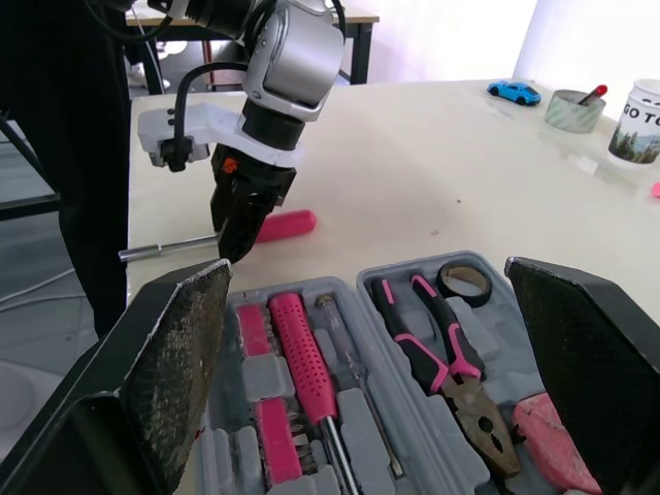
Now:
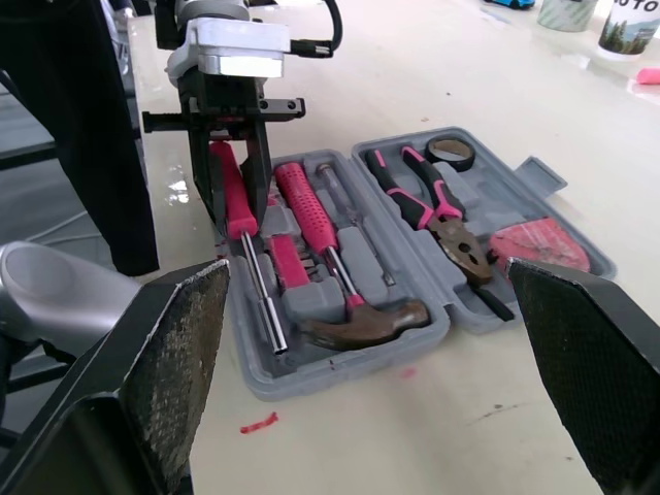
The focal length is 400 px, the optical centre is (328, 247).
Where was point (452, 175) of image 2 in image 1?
[467, 316]
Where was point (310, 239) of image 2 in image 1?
[306, 405]
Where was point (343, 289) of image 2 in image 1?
[342, 485]
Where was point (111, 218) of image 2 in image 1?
[97, 284]
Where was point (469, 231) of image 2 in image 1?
[490, 398]
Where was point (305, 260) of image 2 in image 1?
[298, 435]
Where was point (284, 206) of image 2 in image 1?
[277, 354]
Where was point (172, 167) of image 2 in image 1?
hidden
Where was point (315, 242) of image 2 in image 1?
[310, 410]
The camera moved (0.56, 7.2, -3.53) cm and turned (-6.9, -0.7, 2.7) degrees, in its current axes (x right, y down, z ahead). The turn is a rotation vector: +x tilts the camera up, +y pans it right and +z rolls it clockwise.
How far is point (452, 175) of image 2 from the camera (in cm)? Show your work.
Match in image 1: (467, 316)
Lens distortion: small
Corrected for the turn = (467, 316) rotated by (6.9, 0.7, -2.7) degrees = (473, 261)
Shift in y = 261 - 175 = 86 px
Pixels from centre = 261 - 247 = 14 px
Depth = (focal length * move down - pixels from centre * move ahead) / shift = (400 * 7.2 - 14 * (-3.53)) / 86 = (2880 - (-49.42)) / 86 = 2929.42 / 86 = 34.1 cm
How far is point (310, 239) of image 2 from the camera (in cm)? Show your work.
Match in image 1: (306, 405)
Lens distortion: small
Corrected for the turn = (306, 405) rotated by (6.9, 0.7, -2.7) degrees = (318, 352)
Shift in y = 352 - 239 = 113 px
Pixels from centre = 352 - 247 = 105 px
Depth = (focal length * move down - pixels from centre * move ahead) / shift = (400 * 7.2 - 105 * (-3.53)) / 113 = (2880 - (-370.65)) / 113 = 3250.65 / 113 = 28.8 cm
